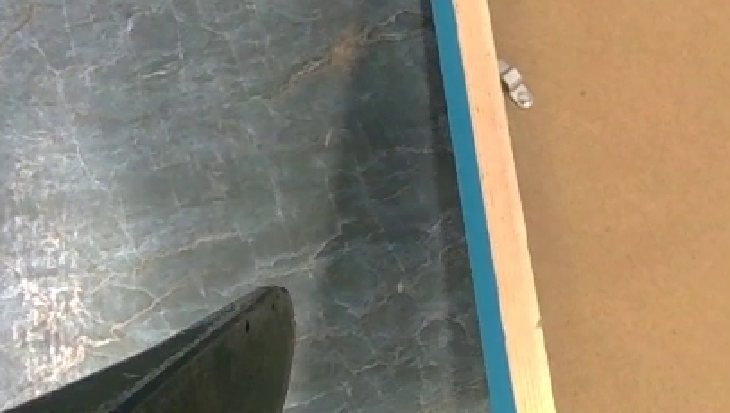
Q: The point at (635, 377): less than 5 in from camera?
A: Nope
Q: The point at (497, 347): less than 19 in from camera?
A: Yep
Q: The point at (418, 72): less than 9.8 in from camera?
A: Nope
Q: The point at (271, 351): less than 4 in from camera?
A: Nope
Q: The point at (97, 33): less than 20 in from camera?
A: Yep
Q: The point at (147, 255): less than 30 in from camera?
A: Yep
